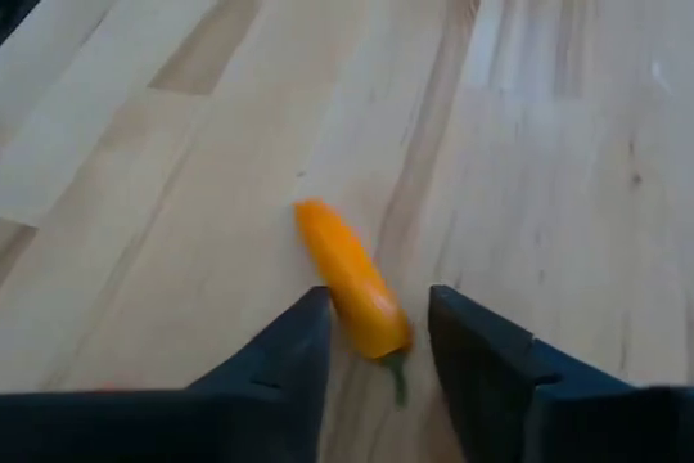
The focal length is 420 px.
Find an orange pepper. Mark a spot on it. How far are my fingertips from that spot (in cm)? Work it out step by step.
Where the fingertips would meet: at (389, 304), depth ≈ 10.9 cm
Orange pepper: at (373, 319), depth ≈ 10.5 cm
Ahead = object depth - fingertip depth = 10.5 - 10.9 = -0.4 cm
Right of the fingertips ≈ -0.4 cm
Down from the fingertips ≈ 0.3 cm
Straight-line distance = sqrt(ahead^2 + right^2 + down^2) = sqrt((-0.4)^2 + (-0.4)^2 + 0.3^2) = 0.6 cm
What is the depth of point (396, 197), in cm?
13.0
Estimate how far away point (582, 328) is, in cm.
10.4
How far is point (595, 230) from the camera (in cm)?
11.5
